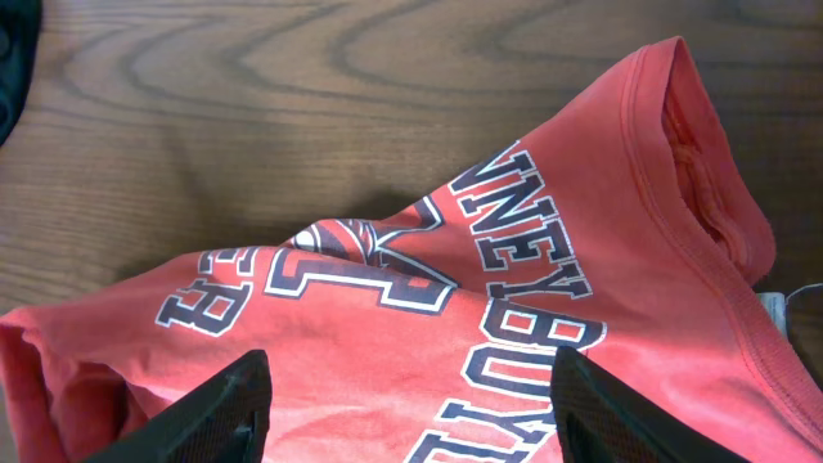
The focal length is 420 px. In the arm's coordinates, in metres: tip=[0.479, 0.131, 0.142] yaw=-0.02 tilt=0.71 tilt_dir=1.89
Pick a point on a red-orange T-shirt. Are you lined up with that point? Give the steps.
Red-orange T-shirt: pixel (395, 378)
Going straight down, the gripper lands at: (467, 356)
Gap right in the picture ≈ -0.034 m
Gap up in the picture ≈ -0.011 m
Picture right, in the arm's axes = (cos(yaw), sin(yaw)) = (cos(-0.02), sin(-0.02)) = (1.000, -0.020)
Picture up, in the arm's axes = (-sin(yaw), cos(yaw)) = (0.020, 1.000)
Move = gap right × picture right + gap up × picture up = -0.034 × (1.000, -0.020) + (-0.011) × (0.020, 1.000) = (-0.034, -0.010) m
Target = tip + move = (0.479, 0.131) + (-0.034, -0.010) = (0.445, 0.121) m
Distance to move = √((-0.034)² + (-0.010)²) = 0.035 m
Lined up (within 0.02 m)? 0.035 ≥ 0.02, so no
